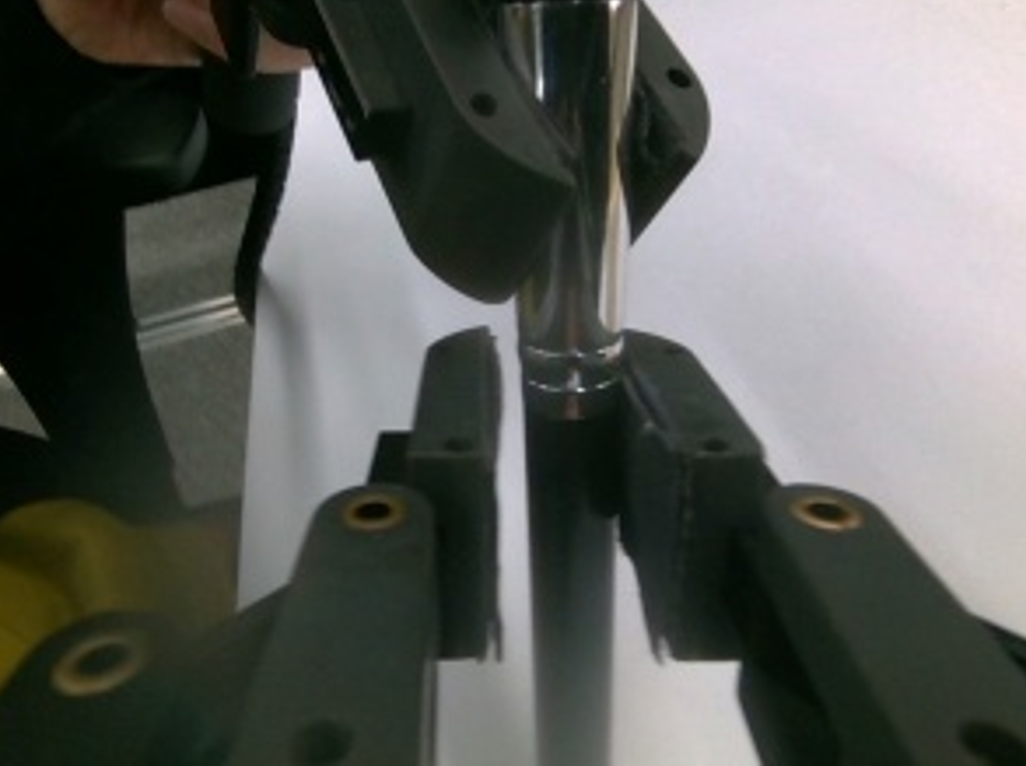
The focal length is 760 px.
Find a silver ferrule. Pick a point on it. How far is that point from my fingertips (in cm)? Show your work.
Where the fingertips would meet: pixel (545, 388), depth ≈ 11.2 cm
Silver ferrule: pixel (565, 40), depth ≈ 7.0 cm
Forward = object depth − fingertip depth = 7.0 − 11.2 = -4.2 cm
Right of the fingertips ≈ -0.1 cm
Down from the fingertips ≈ -3.5 cm
Total distance = √(forward² + right² + down²) = √((-4.2)² + (-0.1)² + (-3.5)²) = 5.5 cm
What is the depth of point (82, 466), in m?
0.37
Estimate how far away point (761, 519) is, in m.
0.07
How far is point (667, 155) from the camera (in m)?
0.09
